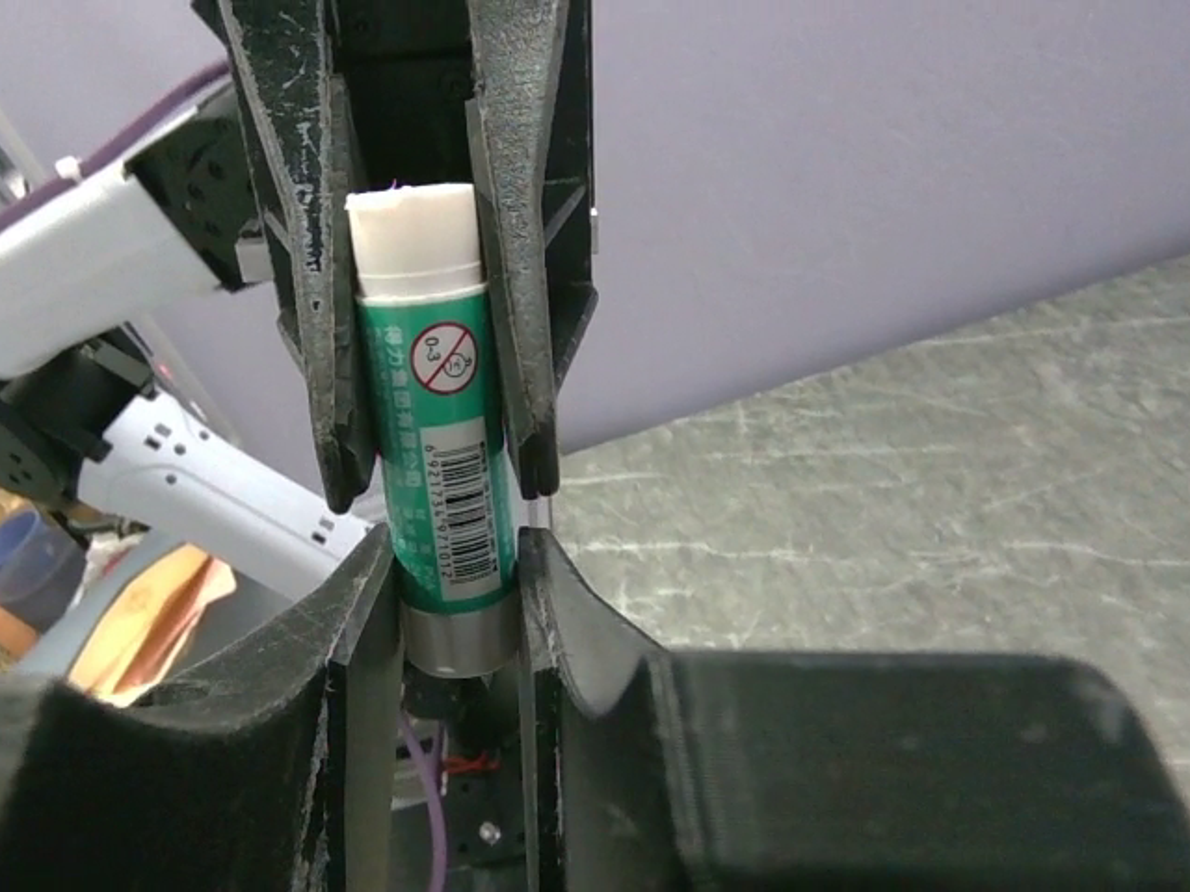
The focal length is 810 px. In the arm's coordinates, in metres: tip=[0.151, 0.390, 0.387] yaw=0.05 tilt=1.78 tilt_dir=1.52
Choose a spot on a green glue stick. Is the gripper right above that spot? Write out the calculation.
Green glue stick: pixel (411, 223)
Where the gripper would land: (468, 543)
Error right in the image ~ 0.020 m, after correcting for the viewing angle (in raw pixels, the point is left of the landing spot)
Error up in the image ~ -0.007 m, after correcting for the viewing angle (in raw pixels, the point is above the landing spot)
Image right, in the arm's axes = (cos(yaw), sin(yaw)) = (cos(0.05), sin(0.05)) = (0.999, 0.050)
Image up, in the arm's axes = (-sin(yaw), cos(yaw)) = (-0.050, 0.999)
Move = error right * image right + error up * image up = 0.020 * (0.999, 0.050) + (-0.007) * (-0.050, 0.999) = (0.020, -0.006) m
Goal = tip + move = (0.151, 0.390) + (0.020, -0.006) = (0.171, 0.384) m
Distance to move = sqrt(0.020**2 + (-0.006)**2) = 0.021 m
Lined up (within 0.02 m)? 0.021 >= 0.02, so no
